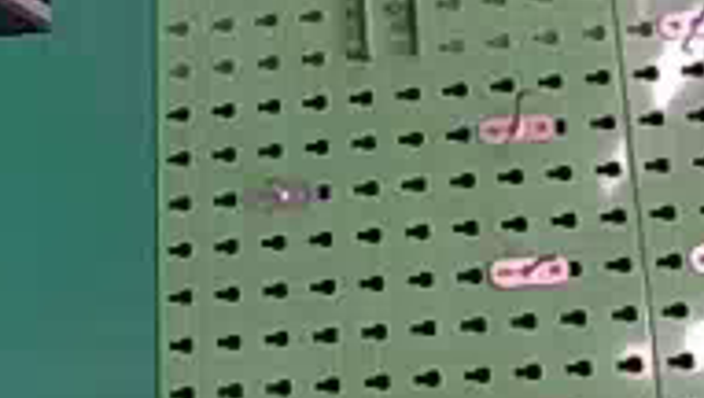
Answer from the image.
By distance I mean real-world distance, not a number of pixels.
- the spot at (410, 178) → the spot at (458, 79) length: 11.9 centimeters
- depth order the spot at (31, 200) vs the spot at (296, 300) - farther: The spot at (296, 300)
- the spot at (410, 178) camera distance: 82.5 centimeters
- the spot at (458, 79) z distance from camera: 84.6 centimeters
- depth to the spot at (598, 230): 78.7 centimeters
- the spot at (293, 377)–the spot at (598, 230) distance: 34.1 centimeters
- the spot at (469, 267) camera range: 79.5 centimeters
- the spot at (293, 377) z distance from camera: 79.2 centimeters
